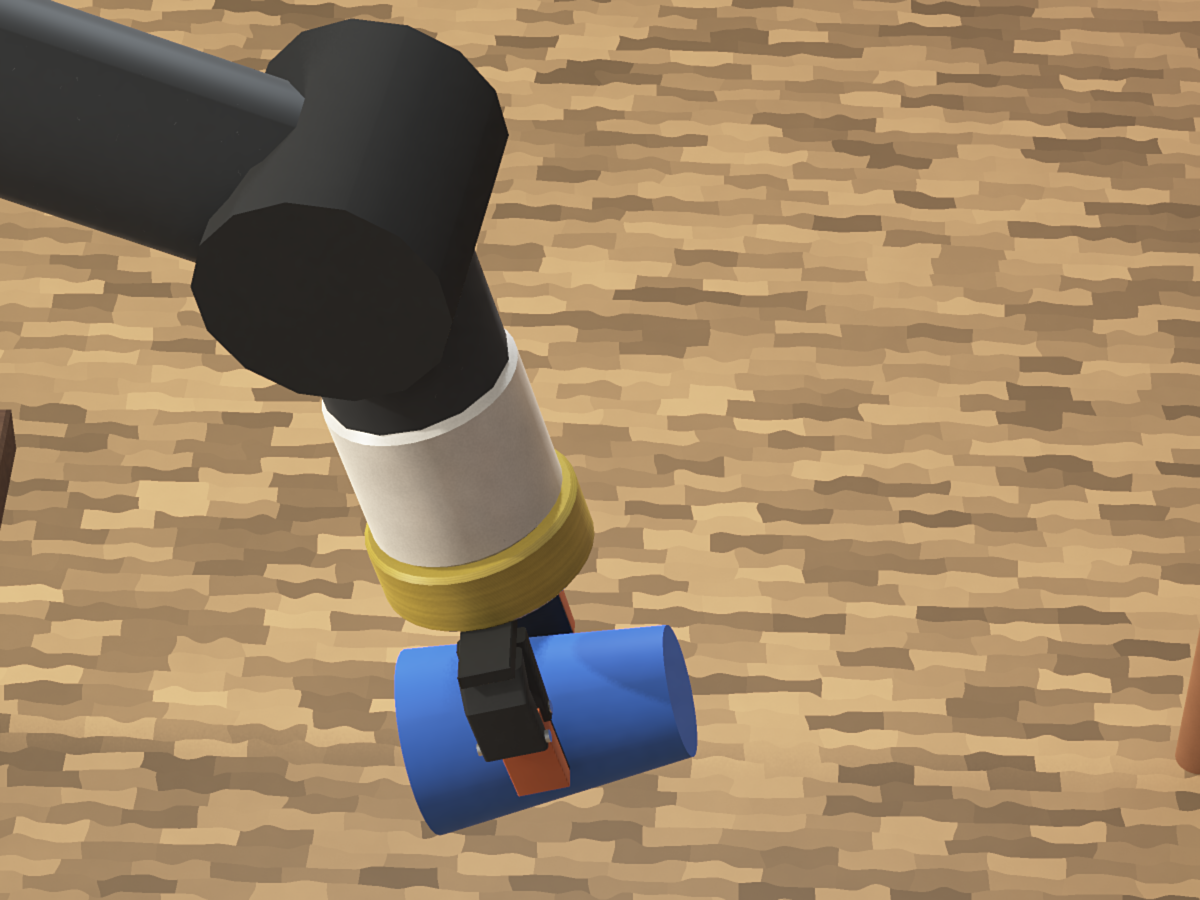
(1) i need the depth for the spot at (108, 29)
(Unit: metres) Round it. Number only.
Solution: 1.2
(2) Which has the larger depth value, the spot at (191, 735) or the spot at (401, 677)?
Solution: spot at (191, 735)
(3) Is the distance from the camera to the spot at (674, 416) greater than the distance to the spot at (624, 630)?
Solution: yes
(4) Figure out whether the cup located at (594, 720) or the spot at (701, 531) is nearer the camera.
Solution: cup located at (594, 720)
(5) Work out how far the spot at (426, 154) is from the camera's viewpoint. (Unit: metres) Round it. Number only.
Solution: 1.2
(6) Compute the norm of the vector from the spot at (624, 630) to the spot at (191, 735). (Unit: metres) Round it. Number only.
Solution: 1.1
